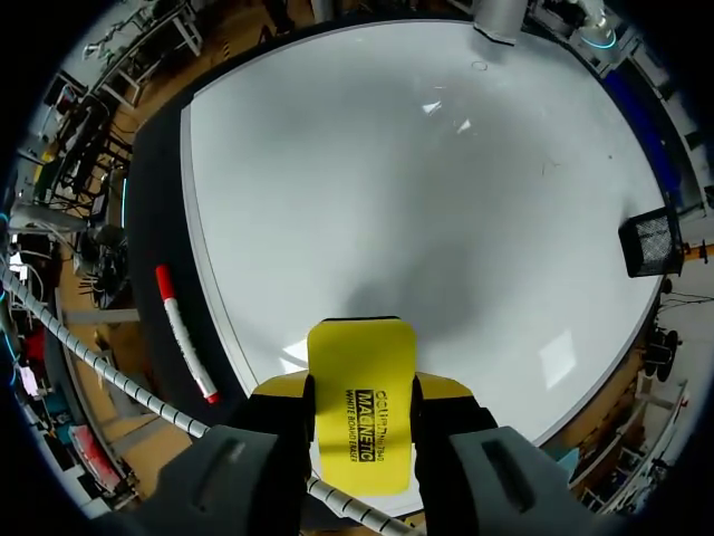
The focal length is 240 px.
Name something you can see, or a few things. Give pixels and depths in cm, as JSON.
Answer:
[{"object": "yellow eraser", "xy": [359, 404], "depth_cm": 8.9}]

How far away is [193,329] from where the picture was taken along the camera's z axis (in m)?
0.17

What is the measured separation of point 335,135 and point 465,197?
0.405ft

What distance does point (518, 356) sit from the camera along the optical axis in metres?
0.16

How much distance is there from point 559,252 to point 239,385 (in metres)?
0.32

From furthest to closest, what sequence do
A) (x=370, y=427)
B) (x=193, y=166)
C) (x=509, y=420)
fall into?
(x=193, y=166) > (x=509, y=420) > (x=370, y=427)

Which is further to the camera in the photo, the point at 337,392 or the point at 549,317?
the point at 549,317

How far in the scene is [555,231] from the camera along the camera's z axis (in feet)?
0.55

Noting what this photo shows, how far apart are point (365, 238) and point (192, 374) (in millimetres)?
202

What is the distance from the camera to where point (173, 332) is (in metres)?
0.17

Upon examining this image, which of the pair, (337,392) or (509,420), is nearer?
(337,392)

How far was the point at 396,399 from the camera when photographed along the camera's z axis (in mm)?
90

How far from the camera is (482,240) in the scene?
6.66 inches

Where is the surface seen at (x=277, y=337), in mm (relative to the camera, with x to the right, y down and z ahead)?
(-66, 49, 168)

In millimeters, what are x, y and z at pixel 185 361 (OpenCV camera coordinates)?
(-176, 87, 173)

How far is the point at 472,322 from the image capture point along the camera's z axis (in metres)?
0.16

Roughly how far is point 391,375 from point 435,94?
0.25 m

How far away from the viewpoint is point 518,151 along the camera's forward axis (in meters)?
0.17
